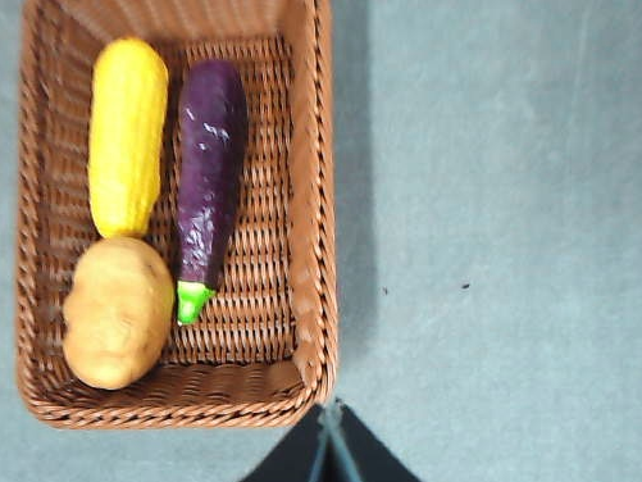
(1) 3.3 inches: is the eggplant wider than that? Return a boolean.
Solution: false
(2) Estimate the actual length of the eggplant. Use inches.
Solution: 5.8 inches
